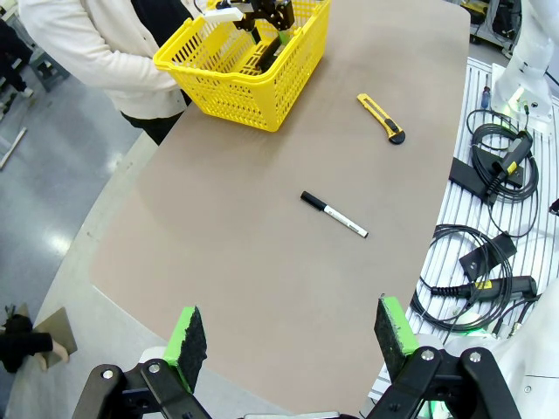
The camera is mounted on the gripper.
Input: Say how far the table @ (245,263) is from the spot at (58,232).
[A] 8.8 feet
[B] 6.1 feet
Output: [B] 6.1 feet
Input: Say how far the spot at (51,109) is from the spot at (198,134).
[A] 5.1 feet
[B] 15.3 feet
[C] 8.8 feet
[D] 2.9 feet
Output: [C] 8.8 feet
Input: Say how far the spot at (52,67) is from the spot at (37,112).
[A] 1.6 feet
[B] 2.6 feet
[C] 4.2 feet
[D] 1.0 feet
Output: [A] 1.6 feet
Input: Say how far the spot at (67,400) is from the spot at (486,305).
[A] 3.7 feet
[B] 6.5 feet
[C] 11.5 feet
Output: [B] 6.5 feet
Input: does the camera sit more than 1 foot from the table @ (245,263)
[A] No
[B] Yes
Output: [B] Yes
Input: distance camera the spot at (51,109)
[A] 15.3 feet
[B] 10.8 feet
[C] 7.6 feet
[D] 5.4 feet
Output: [C] 7.6 feet
